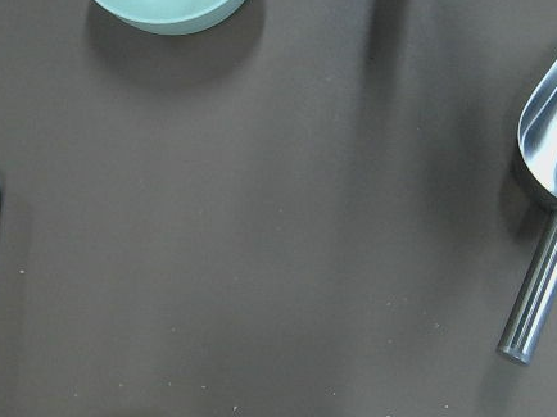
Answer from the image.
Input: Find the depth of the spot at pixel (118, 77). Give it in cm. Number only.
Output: 43.9
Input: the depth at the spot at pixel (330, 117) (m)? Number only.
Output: 0.416
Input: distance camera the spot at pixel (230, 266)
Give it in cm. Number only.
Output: 40.2
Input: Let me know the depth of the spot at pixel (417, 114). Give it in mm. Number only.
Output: 409
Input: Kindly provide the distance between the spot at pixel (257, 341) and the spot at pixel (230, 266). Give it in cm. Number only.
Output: 5.3
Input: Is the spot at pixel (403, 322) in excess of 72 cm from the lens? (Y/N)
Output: N
